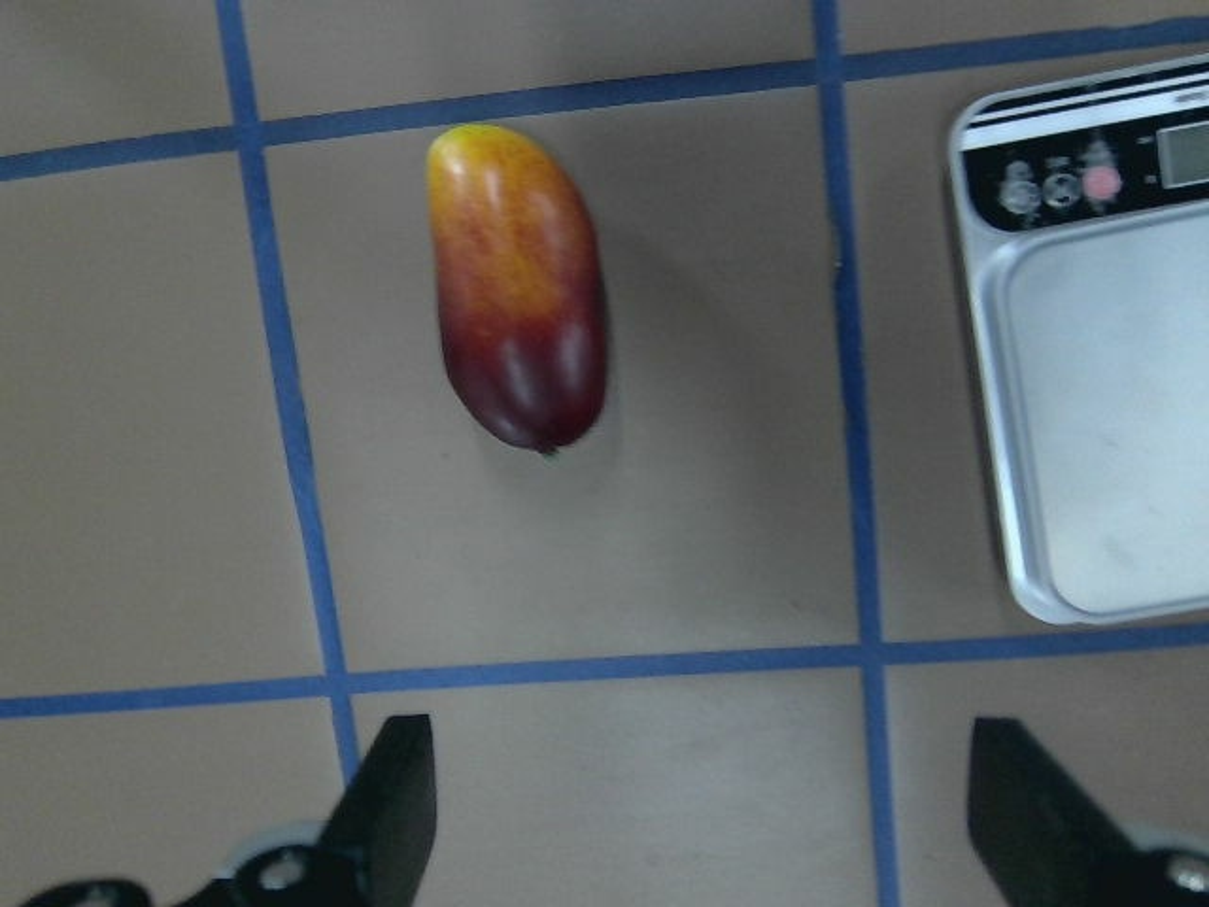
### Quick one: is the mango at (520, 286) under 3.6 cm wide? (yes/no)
no

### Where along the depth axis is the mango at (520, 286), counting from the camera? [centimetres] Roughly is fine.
31

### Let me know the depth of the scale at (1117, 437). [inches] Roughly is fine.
13

